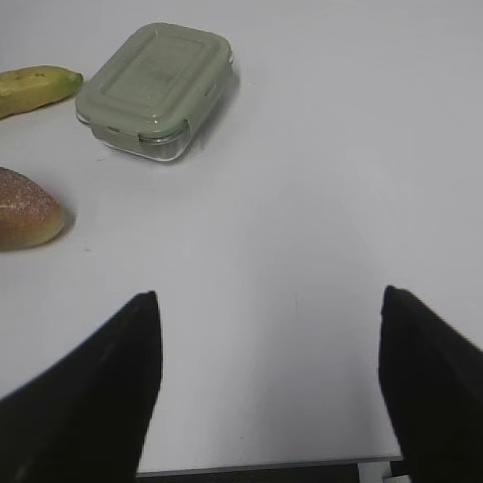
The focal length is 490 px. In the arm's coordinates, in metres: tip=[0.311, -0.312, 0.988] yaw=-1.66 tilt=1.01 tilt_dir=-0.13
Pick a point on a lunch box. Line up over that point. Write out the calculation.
Lunch box: at (157, 91)
Spot straight below the gripper: (243, 462)
Offset right in the picture ≈ -0.078 m
Offset up in the picture ≈ 0.281 m
Picture right, in the arm's axes = (cos(yaw), sin(yaw)) = (cos(-1.66), sin(-1.66)) = (-0.089, -0.996)
Picture up, in the arm's axes = (-sin(yaw), cos(yaw)) = (0.996, -0.089)
Move = offset right × picture right + offset up × picture up = -0.078 × (-0.089, -0.996) + 0.281 × (0.996, -0.089) = (0.287, 0.053) m
New position = tip + move = (0.311, -0.312) + (0.287, 0.053) = (0.598, -0.259) m
Distance to move = √(0.287² + 0.053²) = 0.292 m
Lined up already (within 0.02 m)? 0.292 ≥ 0.02, so no
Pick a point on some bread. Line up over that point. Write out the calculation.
Bread: at (1, 206)
Spot straight below the gripper: (243, 462)
Offset right in the picture ≈ -0.179 m
Offset up in the picture ≈ 0.167 m
Picture right, in the arm's axes = (cos(yaw), sin(yaw)) = (cos(-1.66), sin(-1.66)) = (-0.089, -0.996)
Picture up, in the arm's axes = (-sin(yaw), cos(yaw)) = (0.996, -0.089)
Move = offset right × picture right + offset up × picture up = -0.179 × (-0.089, -0.996) + 0.167 × (0.996, -0.089) = (0.182, 0.163) m
New position = tip + move = (0.311, -0.312) + (0.182, 0.163) = (0.493, -0.149) m
Distance to move = √(0.182² + 0.163²) = 0.244 m
Lined up already (within 0.02 m)? 0.244 ≥ 0.02, so no
